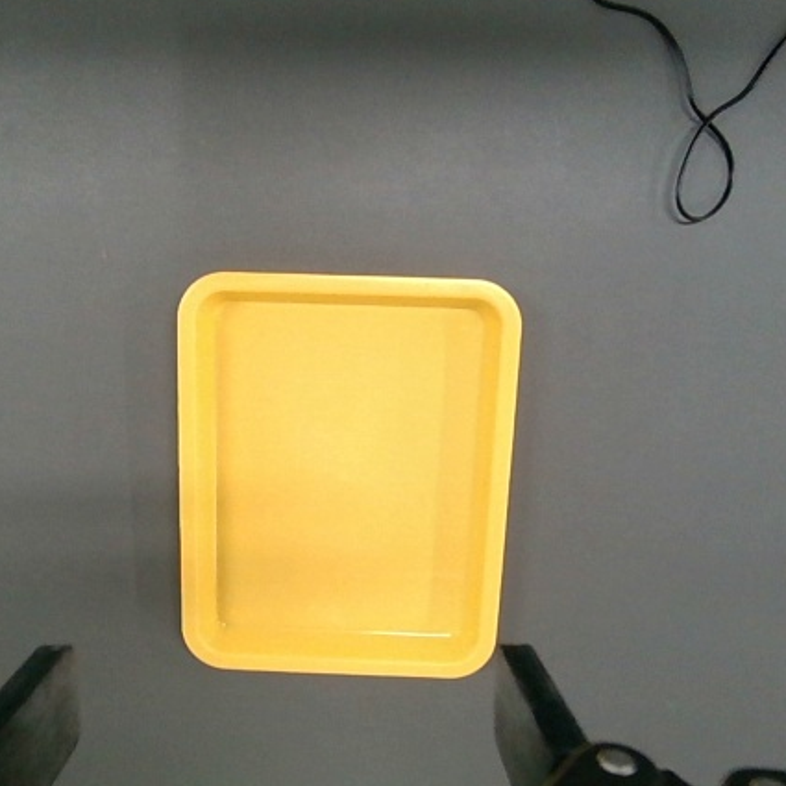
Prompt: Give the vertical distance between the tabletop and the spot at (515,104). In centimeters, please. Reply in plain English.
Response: It's 0.0 centimeters up.

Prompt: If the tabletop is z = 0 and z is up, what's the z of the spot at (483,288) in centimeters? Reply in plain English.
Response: It's 3.0 centimeters up.

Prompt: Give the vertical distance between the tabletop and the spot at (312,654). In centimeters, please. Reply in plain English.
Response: Its height is 2.0 centimeters.

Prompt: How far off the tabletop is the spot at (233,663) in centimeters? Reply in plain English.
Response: Its height is 2.8 centimeters.

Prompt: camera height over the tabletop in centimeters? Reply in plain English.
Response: It's 58.4 centimeters up.

